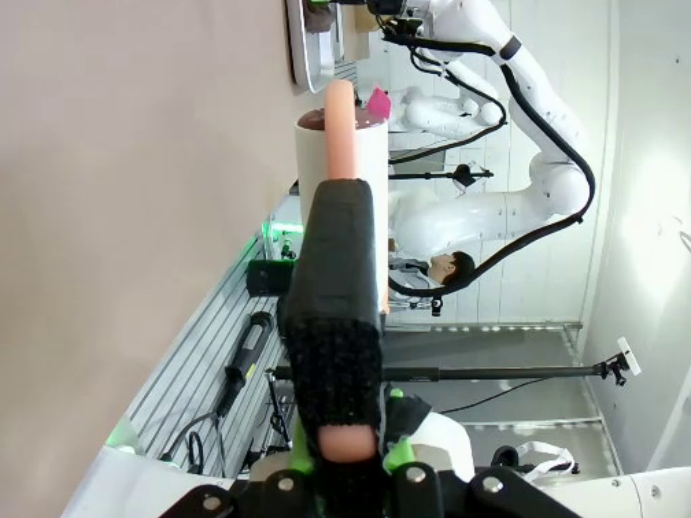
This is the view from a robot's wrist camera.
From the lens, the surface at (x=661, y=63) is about 112 in away.
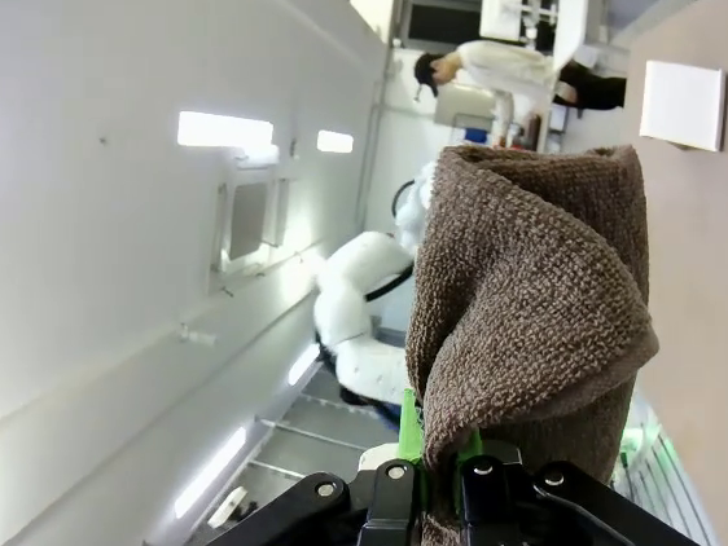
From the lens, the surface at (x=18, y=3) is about 44 in away.
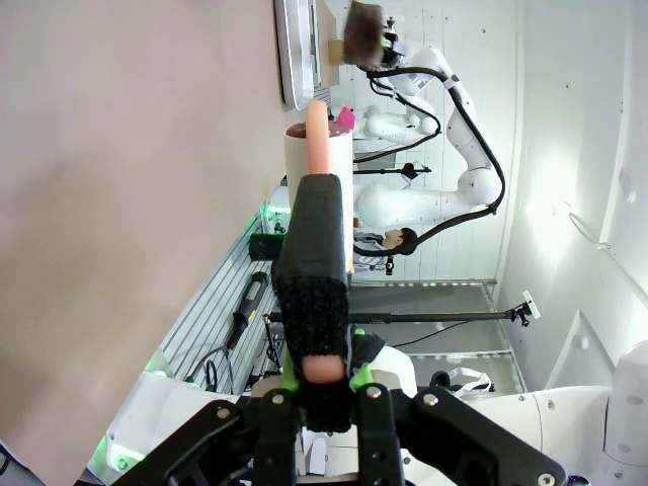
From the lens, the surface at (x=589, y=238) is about 92 in away.
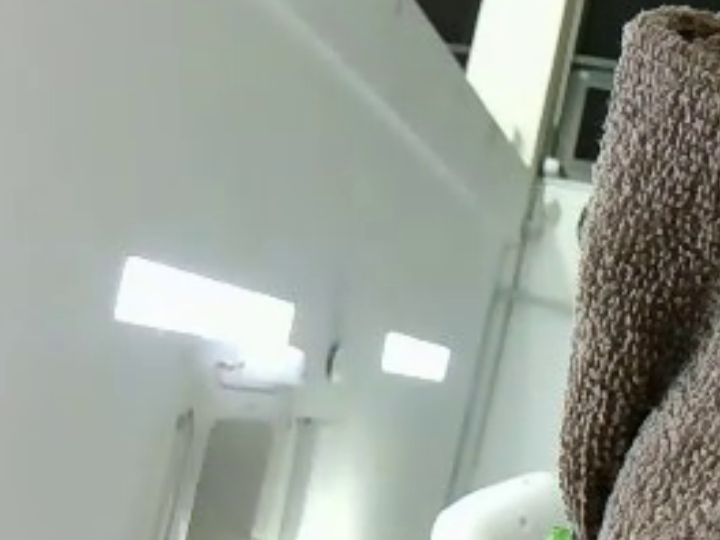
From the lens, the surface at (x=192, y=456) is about 118 in away.
